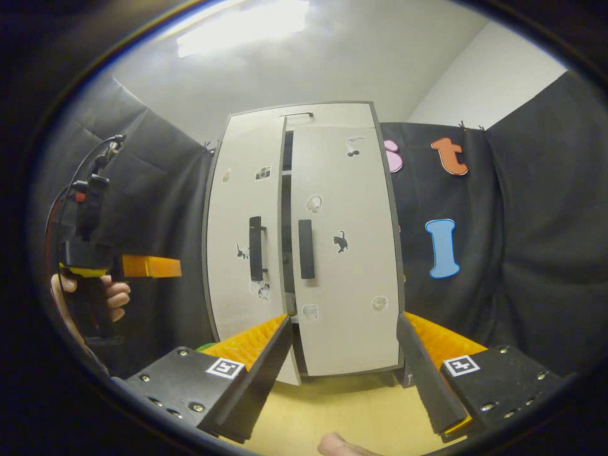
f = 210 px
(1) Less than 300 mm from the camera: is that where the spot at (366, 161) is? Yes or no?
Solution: no
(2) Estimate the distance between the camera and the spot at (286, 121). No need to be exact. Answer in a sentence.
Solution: I'd say 554 mm.
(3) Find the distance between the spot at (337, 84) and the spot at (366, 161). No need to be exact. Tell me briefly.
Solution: Looks like 1910 mm.
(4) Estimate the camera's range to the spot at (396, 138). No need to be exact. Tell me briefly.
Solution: Around 953 mm.
